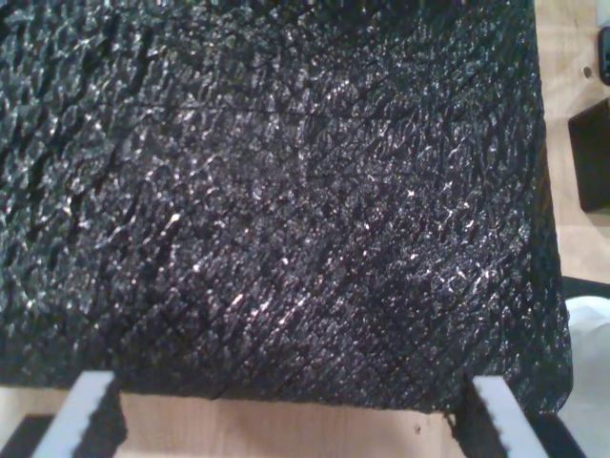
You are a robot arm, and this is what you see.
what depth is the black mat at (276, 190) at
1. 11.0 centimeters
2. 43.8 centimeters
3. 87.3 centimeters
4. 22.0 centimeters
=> 4.
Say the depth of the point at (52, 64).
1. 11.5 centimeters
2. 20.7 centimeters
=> 2.
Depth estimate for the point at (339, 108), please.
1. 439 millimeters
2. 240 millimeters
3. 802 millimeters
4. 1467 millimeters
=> 2.
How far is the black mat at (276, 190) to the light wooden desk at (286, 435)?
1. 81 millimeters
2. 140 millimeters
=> 2.
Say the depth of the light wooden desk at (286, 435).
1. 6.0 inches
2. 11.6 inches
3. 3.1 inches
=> 2.
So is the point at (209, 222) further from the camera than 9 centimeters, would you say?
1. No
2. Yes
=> 2.
